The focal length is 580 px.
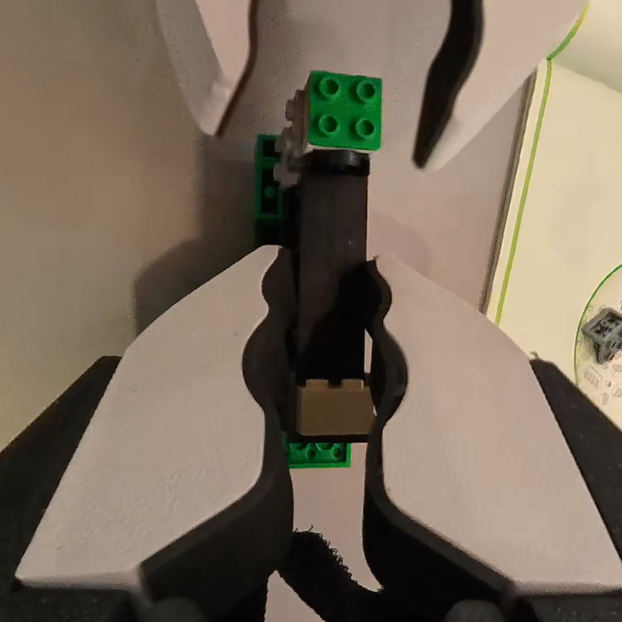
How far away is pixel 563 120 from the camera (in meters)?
0.22

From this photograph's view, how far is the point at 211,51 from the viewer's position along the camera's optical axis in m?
0.11

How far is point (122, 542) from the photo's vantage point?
0.07 metres

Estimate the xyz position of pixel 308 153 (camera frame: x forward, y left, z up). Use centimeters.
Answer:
(13.0, 0.1, 3.6)

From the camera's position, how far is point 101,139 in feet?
0.56

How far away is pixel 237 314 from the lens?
0.10m

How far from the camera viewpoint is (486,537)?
67mm

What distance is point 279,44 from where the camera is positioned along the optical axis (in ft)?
0.61

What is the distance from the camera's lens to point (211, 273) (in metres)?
0.18

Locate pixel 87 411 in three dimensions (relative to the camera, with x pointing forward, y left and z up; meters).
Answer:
(0.085, 0.032, -0.014)

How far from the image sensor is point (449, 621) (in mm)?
58
